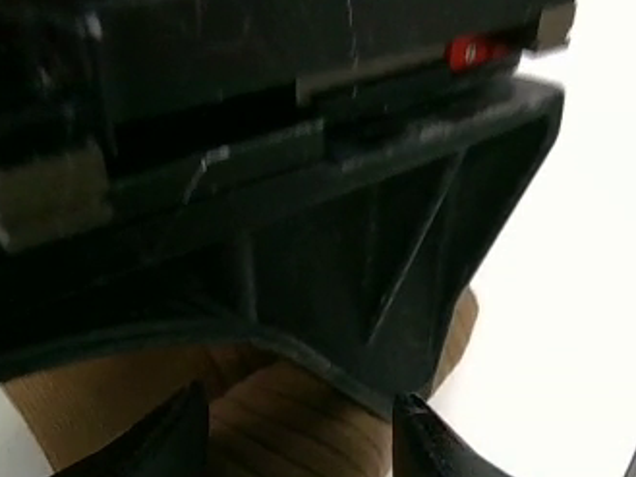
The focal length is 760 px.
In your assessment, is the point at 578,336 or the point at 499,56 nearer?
the point at 499,56

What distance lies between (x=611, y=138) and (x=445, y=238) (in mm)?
147

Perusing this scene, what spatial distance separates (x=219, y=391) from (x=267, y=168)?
0.099 meters

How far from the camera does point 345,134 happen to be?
9.6cm

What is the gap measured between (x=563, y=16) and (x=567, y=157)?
0.147 metres

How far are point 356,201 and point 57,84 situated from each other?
65 millimetres

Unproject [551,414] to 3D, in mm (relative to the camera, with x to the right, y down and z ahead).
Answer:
(69, 52, 219)

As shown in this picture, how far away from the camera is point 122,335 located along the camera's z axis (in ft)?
0.270

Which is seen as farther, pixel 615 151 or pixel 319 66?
pixel 615 151

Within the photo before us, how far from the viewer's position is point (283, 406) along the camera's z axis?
0.158 metres

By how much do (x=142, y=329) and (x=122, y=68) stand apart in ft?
0.104

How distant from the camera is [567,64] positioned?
263 mm

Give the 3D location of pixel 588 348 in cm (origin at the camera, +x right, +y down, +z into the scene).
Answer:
(8.4, 3.4, 23.2)

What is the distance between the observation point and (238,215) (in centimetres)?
8.5

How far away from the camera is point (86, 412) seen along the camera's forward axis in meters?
0.161

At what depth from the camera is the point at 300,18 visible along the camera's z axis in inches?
3.05

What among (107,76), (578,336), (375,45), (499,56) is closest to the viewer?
(107,76)

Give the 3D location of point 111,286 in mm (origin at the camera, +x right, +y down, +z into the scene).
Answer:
(-23, 5, 84)

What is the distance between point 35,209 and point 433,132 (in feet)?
0.192

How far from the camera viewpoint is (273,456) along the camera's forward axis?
0.149 metres

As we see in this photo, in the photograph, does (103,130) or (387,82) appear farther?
(387,82)

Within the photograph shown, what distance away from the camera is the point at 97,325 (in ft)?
0.262

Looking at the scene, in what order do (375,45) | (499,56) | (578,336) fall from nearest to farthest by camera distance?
(375,45) → (499,56) → (578,336)
